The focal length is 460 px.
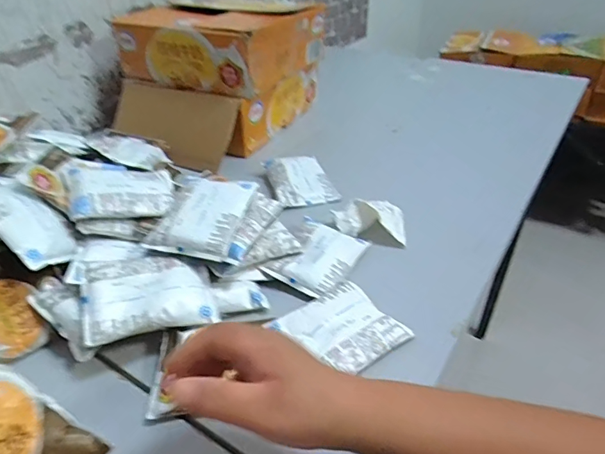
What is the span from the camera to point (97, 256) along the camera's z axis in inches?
20.06

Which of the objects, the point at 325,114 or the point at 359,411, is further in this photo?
the point at 325,114

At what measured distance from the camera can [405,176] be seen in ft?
4.980

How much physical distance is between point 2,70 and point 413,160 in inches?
43.07

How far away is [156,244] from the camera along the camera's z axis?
50.2cm

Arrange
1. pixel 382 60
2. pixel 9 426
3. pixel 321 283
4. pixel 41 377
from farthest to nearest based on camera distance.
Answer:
pixel 382 60, pixel 321 283, pixel 41 377, pixel 9 426

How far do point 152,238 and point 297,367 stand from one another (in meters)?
0.271

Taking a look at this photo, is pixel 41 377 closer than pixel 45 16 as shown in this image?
Yes

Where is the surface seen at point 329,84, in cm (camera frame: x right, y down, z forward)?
(7.9, -41.7, 136.9)

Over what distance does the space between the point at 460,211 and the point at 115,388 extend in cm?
132.6

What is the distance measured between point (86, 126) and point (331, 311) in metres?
0.723

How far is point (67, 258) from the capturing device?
1.613ft

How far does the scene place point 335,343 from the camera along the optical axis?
46.4cm

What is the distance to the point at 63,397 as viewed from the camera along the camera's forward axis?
1.397ft

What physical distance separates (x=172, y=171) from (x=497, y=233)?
1187mm

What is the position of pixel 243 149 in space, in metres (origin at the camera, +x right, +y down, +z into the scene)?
(-0.107, -0.141, 0.832)

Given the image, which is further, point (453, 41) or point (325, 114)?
point (453, 41)

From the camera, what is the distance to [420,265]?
1764 millimetres

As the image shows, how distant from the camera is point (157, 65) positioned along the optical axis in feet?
2.797

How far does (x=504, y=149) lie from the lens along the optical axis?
1272 mm

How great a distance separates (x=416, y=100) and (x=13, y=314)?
3.535 ft

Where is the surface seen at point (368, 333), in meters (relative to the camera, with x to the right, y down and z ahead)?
(0.067, 0.108, 0.477)

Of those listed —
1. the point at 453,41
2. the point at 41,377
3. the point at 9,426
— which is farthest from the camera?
the point at 453,41
